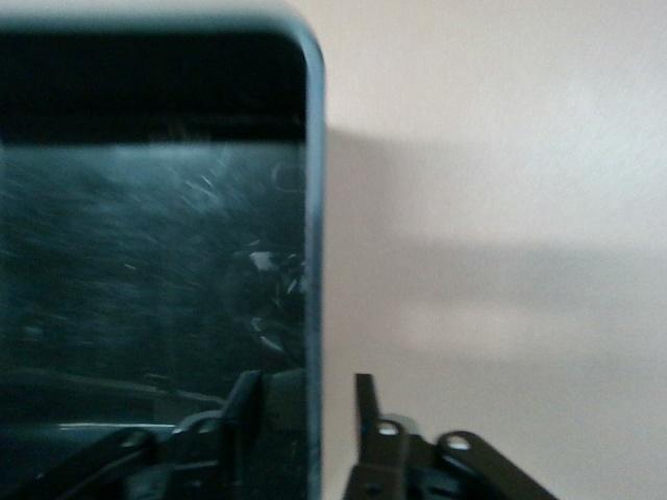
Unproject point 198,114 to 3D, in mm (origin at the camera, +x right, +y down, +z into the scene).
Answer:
(-62, -62, 181)

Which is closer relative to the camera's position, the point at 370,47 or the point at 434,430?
the point at 370,47

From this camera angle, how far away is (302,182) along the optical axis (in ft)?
0.624

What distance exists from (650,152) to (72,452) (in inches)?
12.95

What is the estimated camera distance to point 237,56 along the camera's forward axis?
122 mm

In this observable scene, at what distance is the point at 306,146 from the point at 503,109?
0.095m

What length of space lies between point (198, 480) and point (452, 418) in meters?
0.162

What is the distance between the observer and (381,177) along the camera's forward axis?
19.6 centimetres

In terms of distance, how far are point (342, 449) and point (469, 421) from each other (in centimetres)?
7.1

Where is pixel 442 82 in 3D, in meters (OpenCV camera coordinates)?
(0.050, -0.079, 0.189)

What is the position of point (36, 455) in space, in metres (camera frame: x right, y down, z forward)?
(-0.158, 0.108, 0.212)

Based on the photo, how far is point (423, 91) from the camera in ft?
0.621

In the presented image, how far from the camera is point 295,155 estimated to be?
0.188 metres

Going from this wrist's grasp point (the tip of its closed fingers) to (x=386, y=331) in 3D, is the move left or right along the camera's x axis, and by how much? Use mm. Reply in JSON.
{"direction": "right", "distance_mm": 37}

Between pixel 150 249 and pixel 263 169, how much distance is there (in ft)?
0.227

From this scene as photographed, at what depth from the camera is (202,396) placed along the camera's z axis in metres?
0.206

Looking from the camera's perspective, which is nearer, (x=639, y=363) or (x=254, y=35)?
(x=254, y=35)

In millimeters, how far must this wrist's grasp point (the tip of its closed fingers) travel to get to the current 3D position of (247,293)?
63

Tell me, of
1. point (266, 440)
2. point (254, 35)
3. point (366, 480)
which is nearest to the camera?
point (366, 480)

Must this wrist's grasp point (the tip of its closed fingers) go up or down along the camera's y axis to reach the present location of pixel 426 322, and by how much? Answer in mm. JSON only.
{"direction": "up", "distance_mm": 23}

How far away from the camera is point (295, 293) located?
199 millimetres

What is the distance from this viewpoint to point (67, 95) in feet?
0.517

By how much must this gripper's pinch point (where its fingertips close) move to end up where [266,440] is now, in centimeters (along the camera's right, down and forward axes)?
(-2.5, 3.8, 4.4)

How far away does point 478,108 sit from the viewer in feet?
0.624

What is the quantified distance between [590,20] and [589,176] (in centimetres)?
7.1

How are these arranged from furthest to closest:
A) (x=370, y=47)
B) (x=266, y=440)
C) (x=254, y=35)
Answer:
1. (x=266, y=440)
2. (x=370, y=47)
3. (x=254, y=35)
